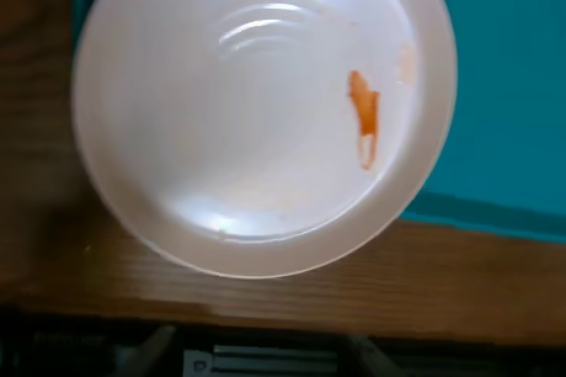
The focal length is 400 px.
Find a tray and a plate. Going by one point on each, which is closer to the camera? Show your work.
Tray: at (542, 178), depth ≈ 27.6 cm
Plate: at (265, 89), depth ≈ 20.7 cm
Compare the depths: 20.7 < 27.6
Closer to the camera: plate
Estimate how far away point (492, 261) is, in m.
0.315
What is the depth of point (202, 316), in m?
0.295
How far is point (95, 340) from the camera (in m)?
0.272
